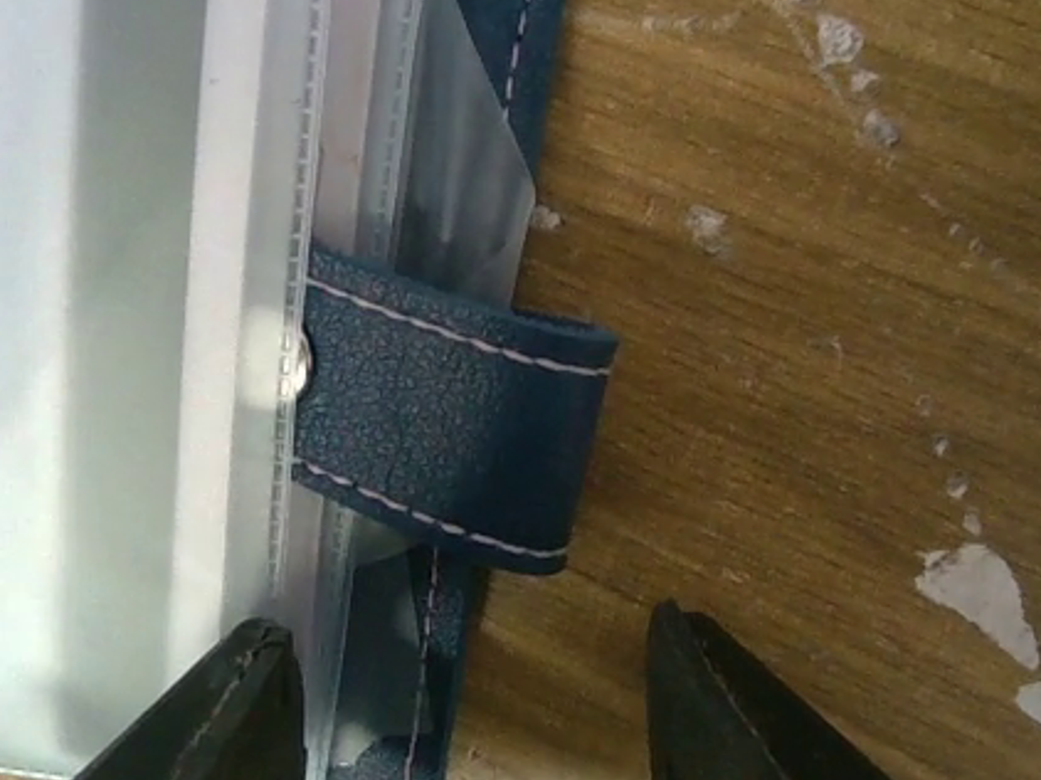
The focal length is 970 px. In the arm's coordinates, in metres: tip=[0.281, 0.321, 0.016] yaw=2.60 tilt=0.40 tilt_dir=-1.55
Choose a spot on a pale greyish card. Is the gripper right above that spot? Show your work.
Pale greyish card: at (50, 312)
Where the gripper would land: (485, 650)
Offset right in the image ≈ -0.037 m
Offset up in the image ≈ 0.036 m
Image right, in the arm's axes = (cos(yaw), sin(yaw)) = (cos(2.60), sin(2.60)) = (-0.857, 0.516)
Image up, in the arm's axes = (-sin(yaw), cos(yaw)) = (-0.516, -0.857)
Move = offset right × image right + offset up × image up = -0.037 × (-0.857, 0.516) + 0.036 × (-0.516, -0.857) = (0.013, -0.050) m
Target = tip + move = (0.281, 0.321) + (0.013, -0.050) = (0.294, 0.271) m
Length of the move = √(0.013² + (-0.050)²) = 0.052 m
Lined up (within 0.02 m)? 0.052 ≥ 0.02, so no
